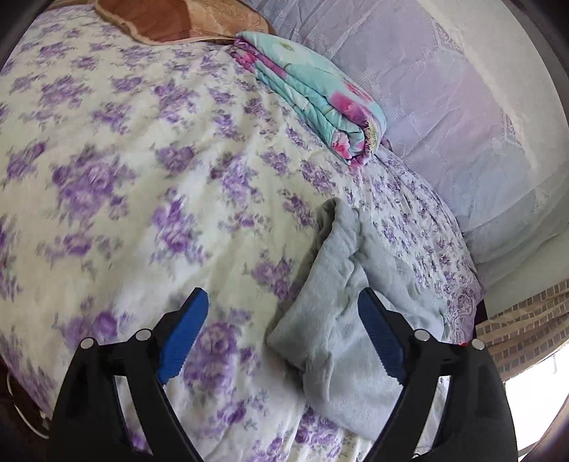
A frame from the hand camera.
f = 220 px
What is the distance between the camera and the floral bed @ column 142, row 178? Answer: 14.6 centimeters
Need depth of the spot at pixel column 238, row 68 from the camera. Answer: 35.9 centimeters
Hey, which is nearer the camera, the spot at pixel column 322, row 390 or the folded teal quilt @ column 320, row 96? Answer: the spot at pixel column 322, row 390
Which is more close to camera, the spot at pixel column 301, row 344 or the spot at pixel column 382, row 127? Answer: the spot at pixel column 301, row 344
